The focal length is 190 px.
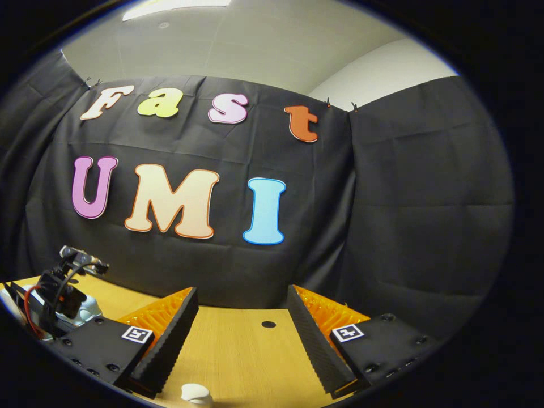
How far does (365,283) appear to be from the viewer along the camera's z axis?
692mm

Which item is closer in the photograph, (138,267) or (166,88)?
(138,267)

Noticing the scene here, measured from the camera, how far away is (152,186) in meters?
0.583

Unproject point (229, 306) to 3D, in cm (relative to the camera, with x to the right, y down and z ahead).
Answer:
(-16.5, 49.8, 63.9)

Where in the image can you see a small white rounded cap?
[196,393]

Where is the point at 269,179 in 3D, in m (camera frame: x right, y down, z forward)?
(-0.009, -0.118, 0.760)

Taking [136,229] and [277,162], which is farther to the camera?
[277,162]

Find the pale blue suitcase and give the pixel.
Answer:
(88,309)

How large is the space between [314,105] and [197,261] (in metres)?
1.170

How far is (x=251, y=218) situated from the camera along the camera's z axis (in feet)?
2.321

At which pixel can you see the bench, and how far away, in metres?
(232,345), 0.387 metres

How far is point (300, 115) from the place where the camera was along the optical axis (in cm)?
90.5

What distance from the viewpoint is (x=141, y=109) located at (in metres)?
0.602

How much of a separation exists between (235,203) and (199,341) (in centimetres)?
59.5

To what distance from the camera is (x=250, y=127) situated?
30.96 inches

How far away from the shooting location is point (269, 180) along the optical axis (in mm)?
758

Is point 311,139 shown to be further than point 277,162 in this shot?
Yes

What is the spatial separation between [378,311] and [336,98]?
2.184 meters

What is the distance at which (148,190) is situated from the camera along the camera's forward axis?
1.887 feet

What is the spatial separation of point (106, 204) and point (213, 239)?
1.588ft
